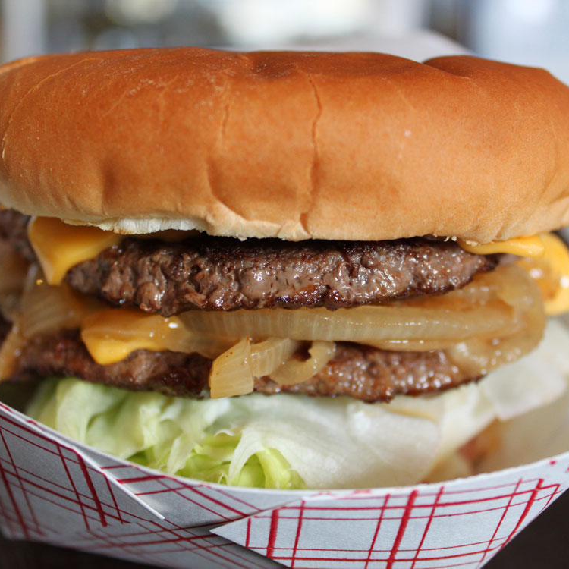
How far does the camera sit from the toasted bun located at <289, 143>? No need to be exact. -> 16cm
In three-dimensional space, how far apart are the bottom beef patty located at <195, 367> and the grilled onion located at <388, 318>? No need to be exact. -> 4cm
